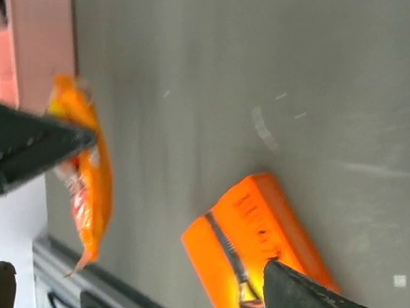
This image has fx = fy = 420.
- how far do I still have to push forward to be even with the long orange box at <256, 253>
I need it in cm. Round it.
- 10cm
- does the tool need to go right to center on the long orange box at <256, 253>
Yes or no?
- yes
